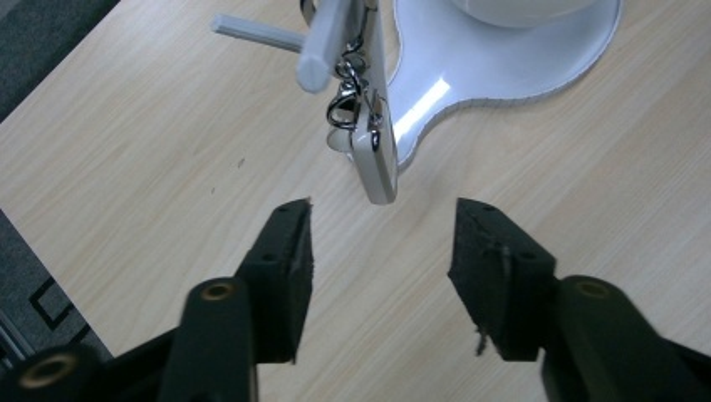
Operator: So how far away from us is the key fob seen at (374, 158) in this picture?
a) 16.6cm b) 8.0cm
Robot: a) 16.6cm
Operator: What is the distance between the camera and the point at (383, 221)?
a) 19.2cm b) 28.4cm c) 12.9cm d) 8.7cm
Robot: b) 28.4cm
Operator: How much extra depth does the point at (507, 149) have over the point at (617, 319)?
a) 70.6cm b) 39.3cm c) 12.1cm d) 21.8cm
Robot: d) 21.8cm
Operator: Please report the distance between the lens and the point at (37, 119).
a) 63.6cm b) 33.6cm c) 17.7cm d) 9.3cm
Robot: b) 33.6cm
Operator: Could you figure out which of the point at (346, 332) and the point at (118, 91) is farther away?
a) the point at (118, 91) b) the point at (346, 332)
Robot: a) the point at (118, 91)
